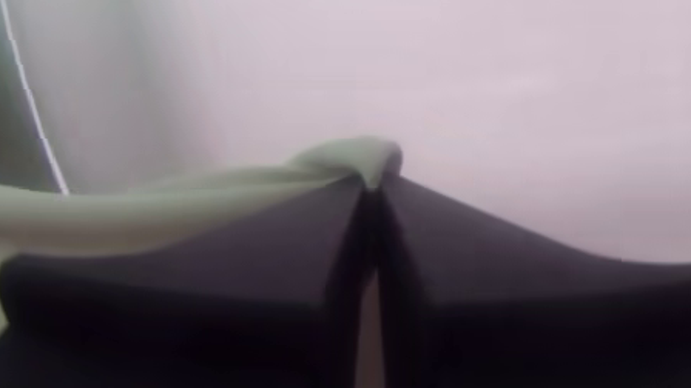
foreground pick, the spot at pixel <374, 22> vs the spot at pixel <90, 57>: spot at pixel <374, 22>
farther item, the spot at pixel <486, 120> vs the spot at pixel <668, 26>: spot at pixel <486, 120>
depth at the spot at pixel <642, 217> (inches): 29.0
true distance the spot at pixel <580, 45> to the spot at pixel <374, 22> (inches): 11.7
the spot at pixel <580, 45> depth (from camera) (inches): 25.4
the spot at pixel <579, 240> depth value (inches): 31.5
